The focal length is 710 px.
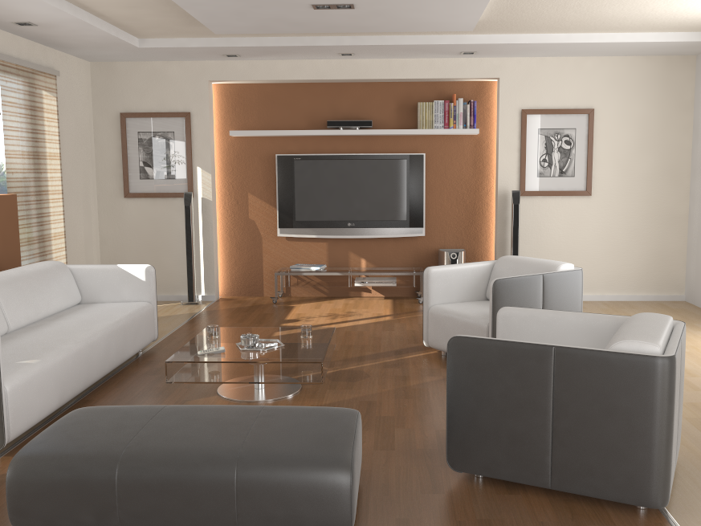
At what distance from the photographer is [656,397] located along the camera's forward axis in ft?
8.81

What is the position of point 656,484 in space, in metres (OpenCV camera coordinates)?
(1.18, 0.86, 2.73)

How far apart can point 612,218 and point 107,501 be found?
6.09 m

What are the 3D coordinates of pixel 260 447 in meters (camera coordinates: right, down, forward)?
(-0.34, 0.69, 2.67)

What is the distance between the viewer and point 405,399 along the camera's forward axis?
4.28 meters

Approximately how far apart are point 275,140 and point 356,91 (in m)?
1.02

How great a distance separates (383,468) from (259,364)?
54.2 inches

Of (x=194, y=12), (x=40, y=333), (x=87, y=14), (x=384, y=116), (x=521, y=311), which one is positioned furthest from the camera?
(x=384, y=116)

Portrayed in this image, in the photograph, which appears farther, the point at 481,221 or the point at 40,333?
the point at 481,221

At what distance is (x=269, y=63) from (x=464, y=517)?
562 centimetres

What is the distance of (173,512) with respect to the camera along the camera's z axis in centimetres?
261

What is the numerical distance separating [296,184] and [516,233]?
7.78 feet

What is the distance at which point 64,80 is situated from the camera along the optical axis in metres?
6.89

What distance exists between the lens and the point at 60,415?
4090mm

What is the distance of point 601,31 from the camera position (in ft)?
20.6

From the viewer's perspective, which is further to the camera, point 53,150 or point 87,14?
point 53,150

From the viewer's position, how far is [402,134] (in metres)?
7.47

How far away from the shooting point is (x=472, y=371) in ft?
9.95

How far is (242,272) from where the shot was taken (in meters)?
7.90

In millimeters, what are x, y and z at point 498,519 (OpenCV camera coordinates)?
(581, 1010, 2786)

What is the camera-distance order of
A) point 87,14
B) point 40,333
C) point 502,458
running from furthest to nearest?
point 87,14, point 40,333, point 502,458

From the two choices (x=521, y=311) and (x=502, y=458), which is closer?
(x=502, y=458)

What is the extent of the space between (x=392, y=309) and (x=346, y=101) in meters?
2.29
